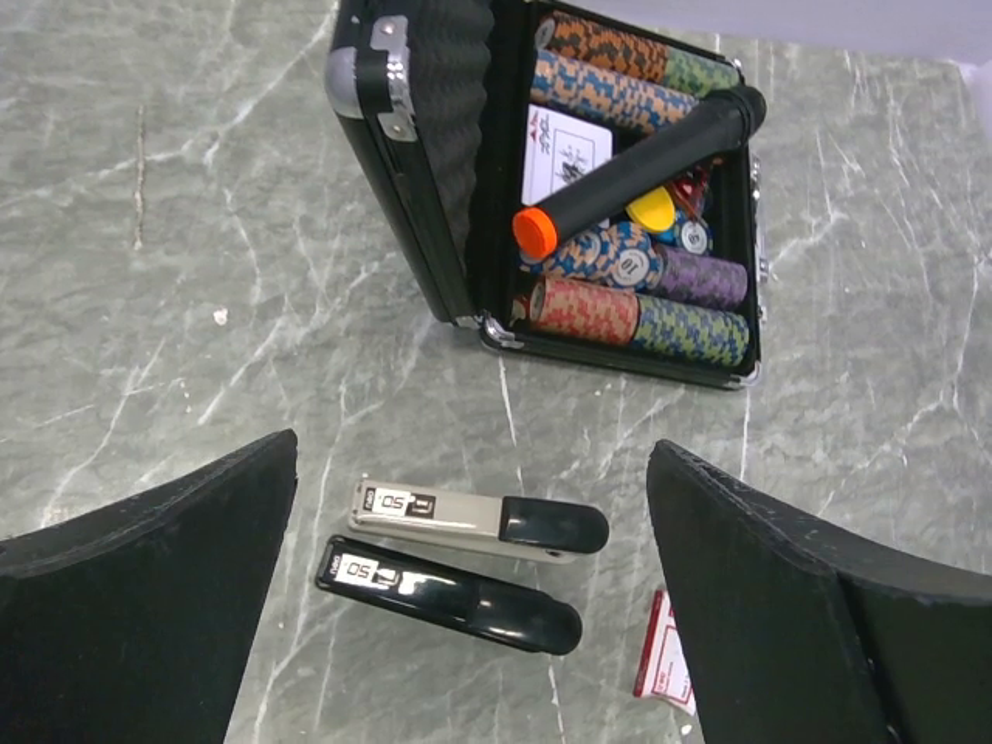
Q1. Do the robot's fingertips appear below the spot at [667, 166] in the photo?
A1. Yes.

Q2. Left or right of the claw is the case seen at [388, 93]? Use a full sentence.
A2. The case seen at [388, 93] is positioned to the gripper's left.

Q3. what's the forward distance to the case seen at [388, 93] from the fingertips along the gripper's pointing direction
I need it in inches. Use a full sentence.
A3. Along where the gripper points, the separation between its tips and the case seen at [388, 93] is 4.5 in.

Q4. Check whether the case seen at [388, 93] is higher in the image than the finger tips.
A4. Yes.

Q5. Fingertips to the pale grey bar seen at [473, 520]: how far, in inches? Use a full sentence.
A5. The straight-line distance between the gripper tips and the pale grey bar seen at [473, 520] is 7.9 in.

